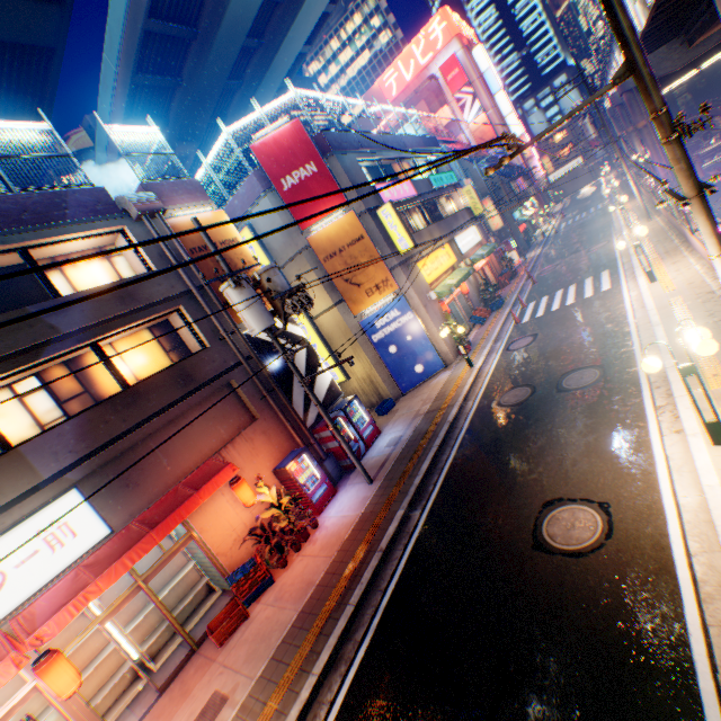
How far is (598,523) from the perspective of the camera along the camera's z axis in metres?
6.54

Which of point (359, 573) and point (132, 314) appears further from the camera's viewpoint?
point (132, 314)

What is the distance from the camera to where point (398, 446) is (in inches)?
533

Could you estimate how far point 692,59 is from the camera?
88.9 feet

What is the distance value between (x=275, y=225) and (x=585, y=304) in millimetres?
14726

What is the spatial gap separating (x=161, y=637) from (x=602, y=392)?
46.8 ft

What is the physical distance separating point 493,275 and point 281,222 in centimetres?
1923

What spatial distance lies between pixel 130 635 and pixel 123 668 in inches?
30.3

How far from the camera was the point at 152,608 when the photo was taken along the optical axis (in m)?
10.5

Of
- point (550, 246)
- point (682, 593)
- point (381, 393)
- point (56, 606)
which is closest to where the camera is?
point (682, 593)

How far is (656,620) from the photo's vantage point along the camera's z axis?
4.84m

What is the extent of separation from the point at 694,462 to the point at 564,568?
2.94 meters

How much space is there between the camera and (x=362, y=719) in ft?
19.1

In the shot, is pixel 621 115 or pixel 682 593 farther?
pixel 621 115

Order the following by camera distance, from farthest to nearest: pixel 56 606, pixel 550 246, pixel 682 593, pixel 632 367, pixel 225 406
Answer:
1. pixel 550 246
2. pixel 225 406
3. pixel 632 367
4. pixel 56 606
5. pixel 682 593

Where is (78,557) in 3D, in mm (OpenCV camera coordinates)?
(-6654, 4635, 8500)

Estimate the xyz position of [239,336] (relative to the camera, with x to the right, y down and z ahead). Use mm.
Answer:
(-4354, -871, 12961)

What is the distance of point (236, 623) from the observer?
30.5 feet

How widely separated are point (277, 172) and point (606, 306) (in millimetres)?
15330

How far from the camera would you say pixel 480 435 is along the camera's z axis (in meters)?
11.4

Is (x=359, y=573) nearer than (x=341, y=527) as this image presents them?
Yes

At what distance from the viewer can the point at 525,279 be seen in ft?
88.0

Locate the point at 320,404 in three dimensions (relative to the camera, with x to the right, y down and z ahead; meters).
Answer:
(-1.30, 1.44, 11.68)
